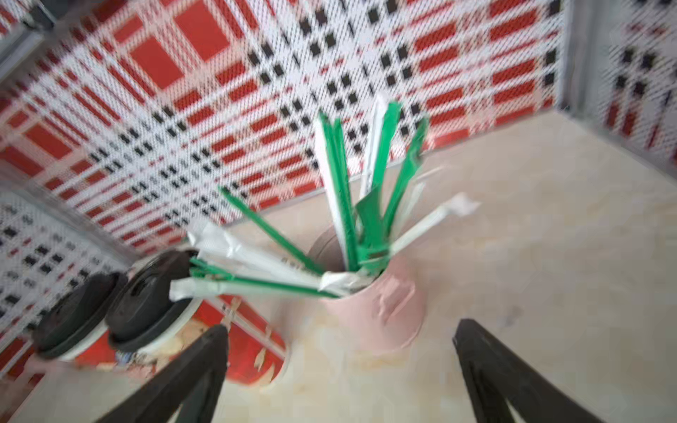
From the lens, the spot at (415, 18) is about 383 millimeters away.
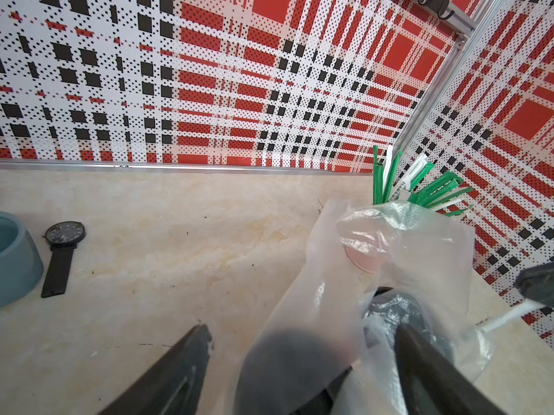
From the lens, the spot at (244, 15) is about 435 millimeters away.
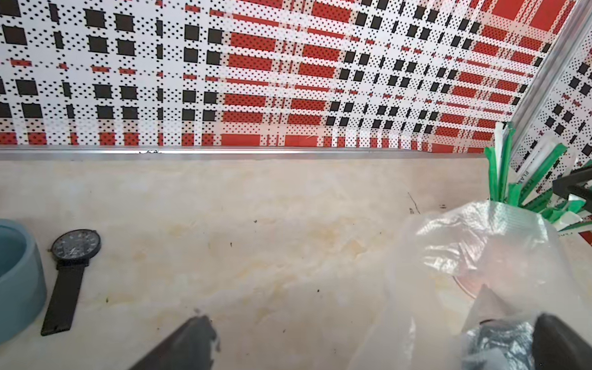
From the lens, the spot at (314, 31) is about 546 millimeters away.
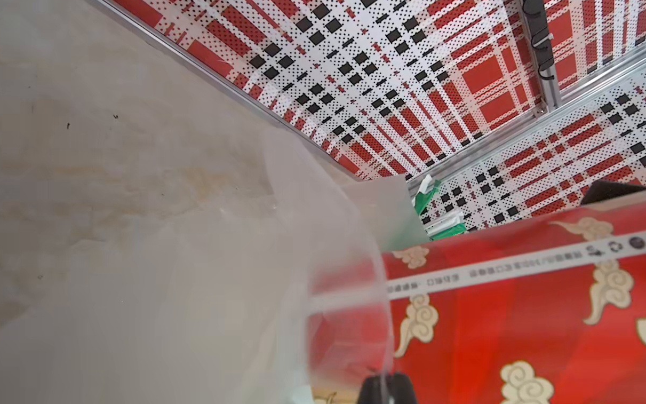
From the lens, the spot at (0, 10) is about 357 millimeters away.
